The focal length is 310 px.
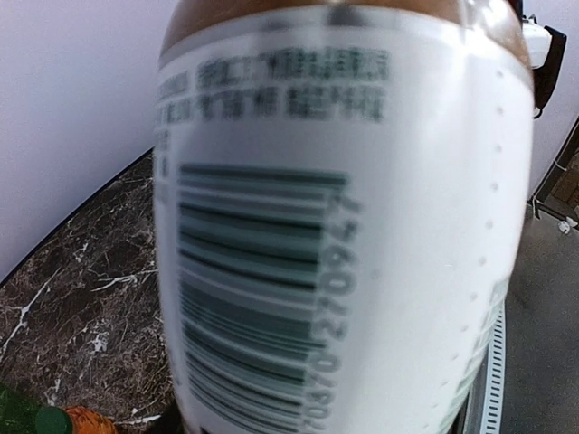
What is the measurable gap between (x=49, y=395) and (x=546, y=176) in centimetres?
117.0

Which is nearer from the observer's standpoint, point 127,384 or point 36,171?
point 127,384

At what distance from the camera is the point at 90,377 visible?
1.069 feet

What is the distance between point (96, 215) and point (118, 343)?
10.93 inches

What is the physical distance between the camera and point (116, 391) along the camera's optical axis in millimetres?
321

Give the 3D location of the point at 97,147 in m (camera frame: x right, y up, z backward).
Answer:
(-0.389, 0.148, -0.564)

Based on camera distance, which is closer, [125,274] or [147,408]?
[147,408]

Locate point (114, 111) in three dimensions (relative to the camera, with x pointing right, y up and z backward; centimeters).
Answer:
(-35.9, 22.8, -57.3)

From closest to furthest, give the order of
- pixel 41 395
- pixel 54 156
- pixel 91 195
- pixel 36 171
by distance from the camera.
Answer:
1. pixel 41 395
2. pixel 36 171
3. pixel 54 156
4. pixel 91 195

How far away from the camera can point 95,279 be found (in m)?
0.435

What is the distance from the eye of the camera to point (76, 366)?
331mm

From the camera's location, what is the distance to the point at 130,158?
2.210 ft

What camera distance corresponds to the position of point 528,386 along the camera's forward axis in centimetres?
34.5

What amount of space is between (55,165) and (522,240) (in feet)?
3.376

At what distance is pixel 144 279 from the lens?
1.477 feet

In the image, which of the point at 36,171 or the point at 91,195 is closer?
the point at 36,171

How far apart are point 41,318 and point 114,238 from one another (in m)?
0.197

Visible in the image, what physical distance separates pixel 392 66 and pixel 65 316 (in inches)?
20.40

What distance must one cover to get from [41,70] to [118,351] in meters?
0.470

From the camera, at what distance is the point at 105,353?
35.5 cm

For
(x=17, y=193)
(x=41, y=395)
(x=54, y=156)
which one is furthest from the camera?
(x=54, y=156)

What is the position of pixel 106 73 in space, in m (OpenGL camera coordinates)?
(-0.354, 0.291, -0.510)

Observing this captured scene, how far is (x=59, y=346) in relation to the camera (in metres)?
0.345
